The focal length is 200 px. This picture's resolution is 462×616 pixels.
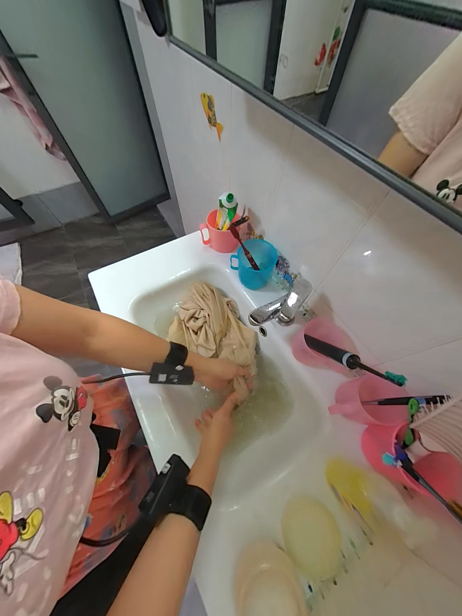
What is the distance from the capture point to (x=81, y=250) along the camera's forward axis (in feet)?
5.696

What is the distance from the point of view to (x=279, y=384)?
1.727 feet

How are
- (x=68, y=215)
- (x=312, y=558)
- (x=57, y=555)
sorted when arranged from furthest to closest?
(x=68, y=215)
(x=312, y=558)
(x=57, y=555)

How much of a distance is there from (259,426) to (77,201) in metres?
2.083

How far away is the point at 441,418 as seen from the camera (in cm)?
28.5

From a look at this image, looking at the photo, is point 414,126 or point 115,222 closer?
point 414,126

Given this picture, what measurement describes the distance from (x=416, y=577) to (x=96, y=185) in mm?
2203

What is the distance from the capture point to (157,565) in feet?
0.802

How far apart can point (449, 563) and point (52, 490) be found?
460 millimetres

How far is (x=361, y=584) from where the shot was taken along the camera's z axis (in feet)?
0.953

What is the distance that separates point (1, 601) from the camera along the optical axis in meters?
0.127

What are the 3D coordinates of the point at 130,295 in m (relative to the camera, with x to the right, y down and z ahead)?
(-0.316, -0.041, 0.640)

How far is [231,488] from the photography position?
395mm

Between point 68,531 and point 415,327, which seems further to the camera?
point 415,327

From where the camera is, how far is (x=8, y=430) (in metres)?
0.160

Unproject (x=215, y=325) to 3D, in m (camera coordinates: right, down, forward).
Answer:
(-0.044, 0.049, 0.575)

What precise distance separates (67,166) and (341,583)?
88.35 inches

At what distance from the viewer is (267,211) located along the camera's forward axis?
53.4 cm

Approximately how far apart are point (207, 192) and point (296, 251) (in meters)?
1.116

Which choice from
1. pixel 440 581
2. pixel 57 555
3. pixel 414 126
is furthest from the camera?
pixel 414 126

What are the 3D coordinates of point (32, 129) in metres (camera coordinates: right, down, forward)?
(-1.232, -1.111, 1.266)

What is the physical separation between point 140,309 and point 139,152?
130.5 cm
